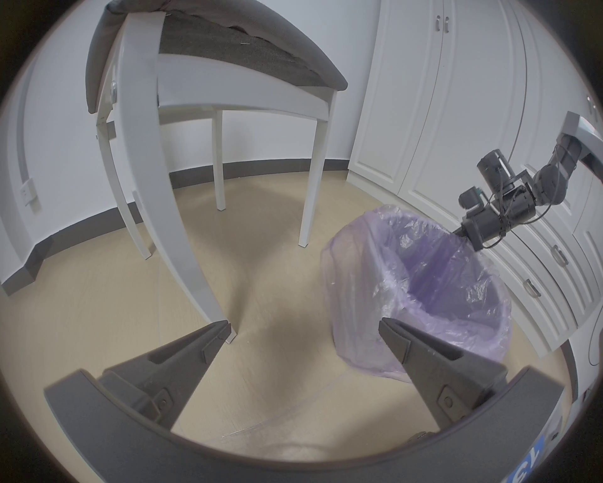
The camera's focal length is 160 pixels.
Which lies at the greater depth: point <401, 159> or point <377, 171>? Answer: point <377, 171>
Depth to point <315, 272>, please. Give it in centimetres. Answer: 44
Determine whether point <341, 156> is positioned at a distance of less than 300 cm from the camera. Yes or no? Answer: yes
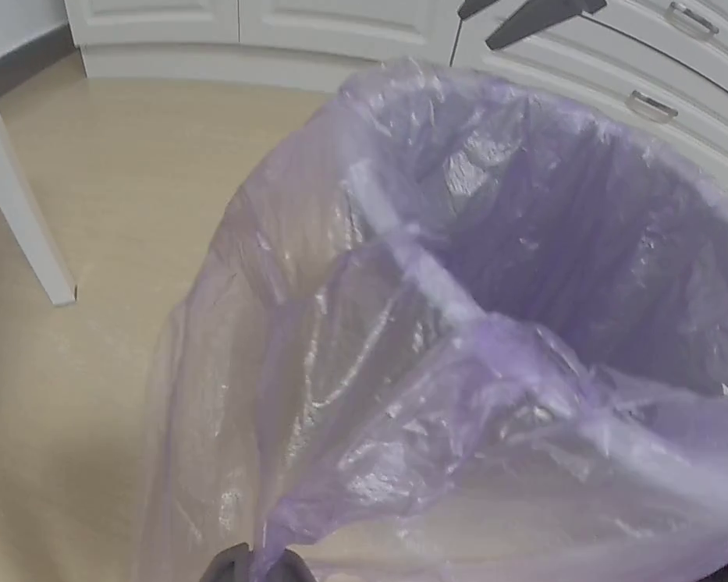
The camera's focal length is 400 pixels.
Which lies at the greater depth: point <265, 113> or point <126, 525>? Answer: point <265, 113>
Depth to point <213, 95>, please. Give it in centimetres. Answer: 72
Determine whether point <126, 6> is positioned at a distance of less than 30 cm from the camera. Yes or no? Answer: no
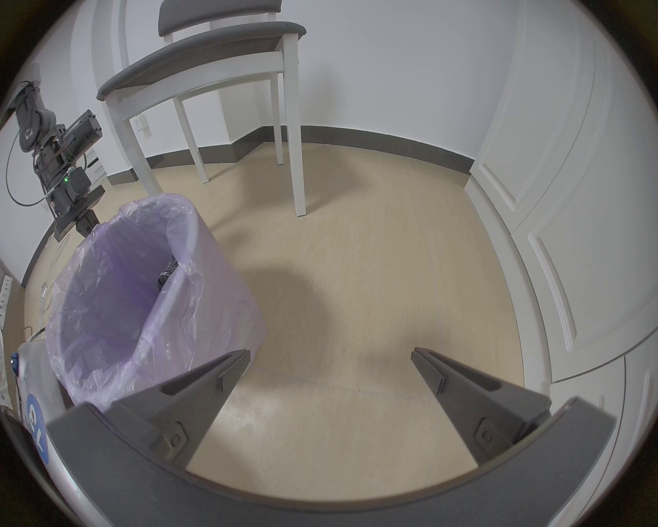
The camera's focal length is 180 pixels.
Which lies at the greater depth: point <423, 326> or point <435, 231>? Answer: point <435, 231>
Depth to point <273, 365>, please. Give it in centimetres. Answer: 27
Determine whether point <331, 285> is positioned at a distance of less than 21 cm from the camera. Yes or no? Answer: no
